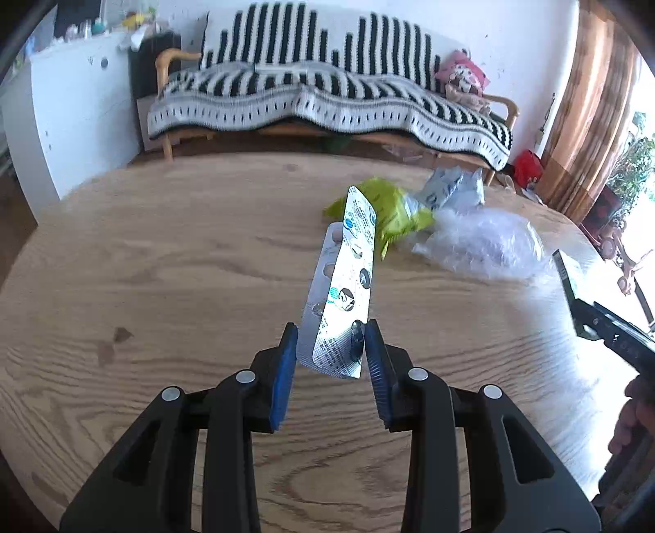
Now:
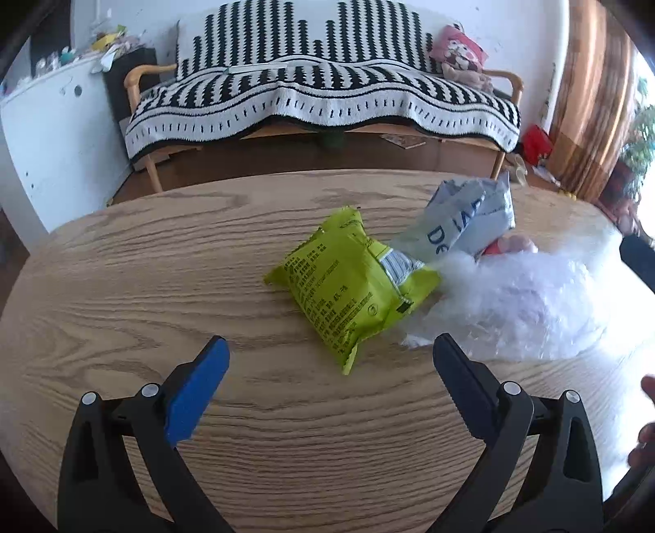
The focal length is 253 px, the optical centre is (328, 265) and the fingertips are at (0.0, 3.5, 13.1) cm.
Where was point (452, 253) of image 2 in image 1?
[441, 209]
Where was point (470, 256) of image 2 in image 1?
[452, 209]
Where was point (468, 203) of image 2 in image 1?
[452, 180]
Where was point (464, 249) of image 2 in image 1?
[449, 207]
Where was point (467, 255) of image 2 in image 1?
[451, 209]
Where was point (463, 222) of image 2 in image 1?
[449, 191]
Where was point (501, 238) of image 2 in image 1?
[473, 206]
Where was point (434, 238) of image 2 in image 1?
[431, 199]
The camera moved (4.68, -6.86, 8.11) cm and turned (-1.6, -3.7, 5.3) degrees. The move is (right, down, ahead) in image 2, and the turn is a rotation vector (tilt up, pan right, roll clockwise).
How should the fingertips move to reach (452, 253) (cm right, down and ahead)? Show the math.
Match in image 1: (441, 209)
Lens distortion: too large to triangulate
Depth: about 14.6 cm
Right of the camera: about 7.9 cm
Down from the camera: about -0.8 cm
From the fingertips = (right, down, depth) - fingertips = (7.9, -0.8, 14.6) - (0.0, 3.5, 13.1) = (7.9, -4.3, 1.5) cm
Is that point where the fingertips would close? no
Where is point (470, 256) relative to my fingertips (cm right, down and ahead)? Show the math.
Match in image 1: (452, 209)
Lens distortion: too large to triangulate
Depth: about 13.9 cm
Right of the camera: about 8.8 cm
Down from the camera: about -0.6 cm
From the fingertips = (right, down, depth) - fingertips = (8.8, -0.6, 13.9) - (0.0, 3.5, 13.1) = (8.8, -4.1, 0.8) cm
Is that point where the fingertips would close? no
